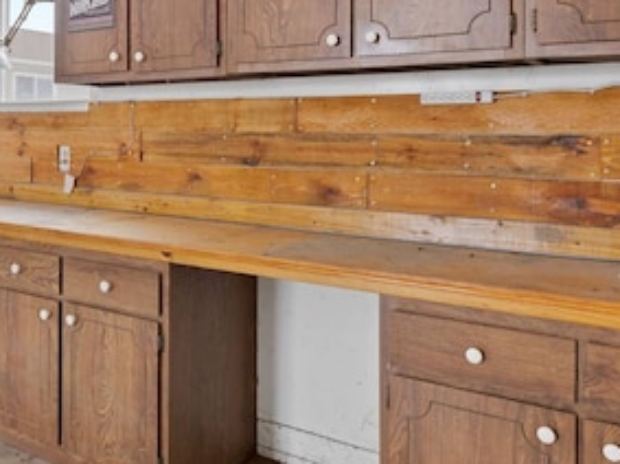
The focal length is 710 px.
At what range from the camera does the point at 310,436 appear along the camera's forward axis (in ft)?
8.97

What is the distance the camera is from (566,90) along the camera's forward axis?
220 centimetres

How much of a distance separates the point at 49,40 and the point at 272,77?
1415 mm

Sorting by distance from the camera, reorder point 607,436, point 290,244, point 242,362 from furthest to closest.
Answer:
point 242,362, point 290,244, point 607,436

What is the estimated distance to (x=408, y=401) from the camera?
1896mm

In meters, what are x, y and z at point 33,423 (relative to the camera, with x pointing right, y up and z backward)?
(-1.00, -0.70, -2.51)

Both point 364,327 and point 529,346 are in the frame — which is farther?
point 364,327

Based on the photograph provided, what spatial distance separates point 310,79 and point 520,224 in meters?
0.82

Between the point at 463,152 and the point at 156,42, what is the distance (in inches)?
42.7

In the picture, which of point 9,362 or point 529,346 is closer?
point 529,346

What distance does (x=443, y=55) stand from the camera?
6.70 ft

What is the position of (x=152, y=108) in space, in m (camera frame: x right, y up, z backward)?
(-0.64, 0.50, -2.79)

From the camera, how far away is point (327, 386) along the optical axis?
2.69 m

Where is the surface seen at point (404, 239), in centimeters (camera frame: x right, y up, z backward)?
(28, -2, -240)

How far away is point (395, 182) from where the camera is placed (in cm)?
242

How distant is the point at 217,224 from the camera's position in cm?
261

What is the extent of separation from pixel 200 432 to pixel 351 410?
550 mm

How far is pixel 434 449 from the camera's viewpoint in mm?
1884

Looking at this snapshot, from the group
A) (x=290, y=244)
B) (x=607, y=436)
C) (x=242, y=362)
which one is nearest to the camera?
(x=607, y=436)

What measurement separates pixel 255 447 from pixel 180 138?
122 centimetres

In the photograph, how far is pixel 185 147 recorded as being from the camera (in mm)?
2746

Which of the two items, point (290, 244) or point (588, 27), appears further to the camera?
point (290, 244)

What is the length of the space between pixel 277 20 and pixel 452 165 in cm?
71
